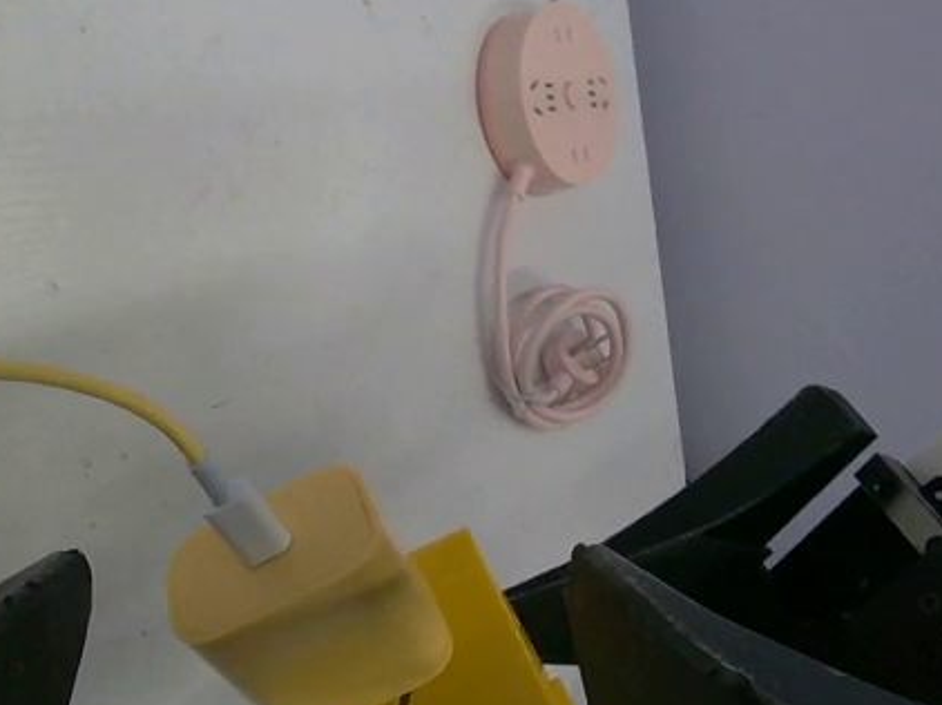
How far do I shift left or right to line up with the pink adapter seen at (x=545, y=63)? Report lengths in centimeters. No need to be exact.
Right 10cm

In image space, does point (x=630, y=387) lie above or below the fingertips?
Above

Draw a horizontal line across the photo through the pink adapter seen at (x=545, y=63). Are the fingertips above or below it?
Below

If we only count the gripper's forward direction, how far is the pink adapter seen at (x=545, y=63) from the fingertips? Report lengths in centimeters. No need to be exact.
37cm

